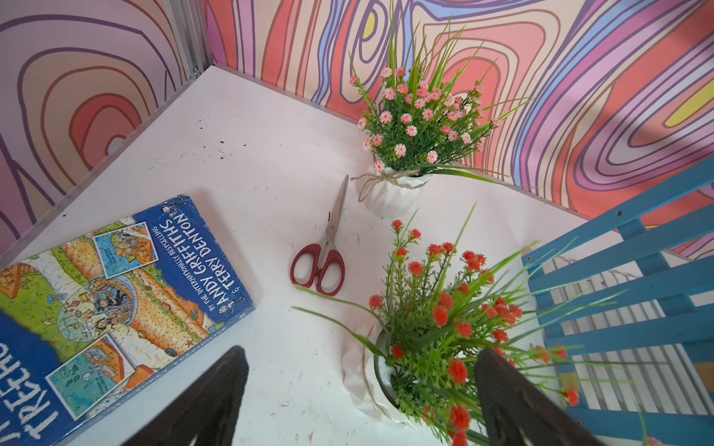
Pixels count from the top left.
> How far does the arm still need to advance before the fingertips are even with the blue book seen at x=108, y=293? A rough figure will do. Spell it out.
Ten centimetres.
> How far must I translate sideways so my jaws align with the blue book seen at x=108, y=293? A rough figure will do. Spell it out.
Left: twenty-one centimetres.
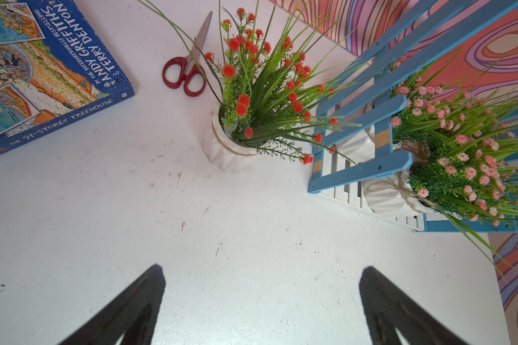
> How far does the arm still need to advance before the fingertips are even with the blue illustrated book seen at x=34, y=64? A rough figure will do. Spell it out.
Eighteen centimetres.
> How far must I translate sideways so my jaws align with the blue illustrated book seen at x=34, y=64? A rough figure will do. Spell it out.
Left: twenty-five centimetres.
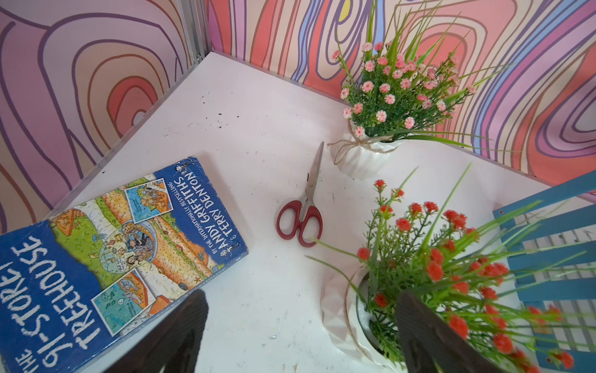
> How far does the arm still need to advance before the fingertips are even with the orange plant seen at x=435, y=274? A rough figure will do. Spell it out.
Two centimetres.
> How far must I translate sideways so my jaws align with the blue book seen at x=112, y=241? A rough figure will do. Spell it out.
Left: nineteen centimetres.
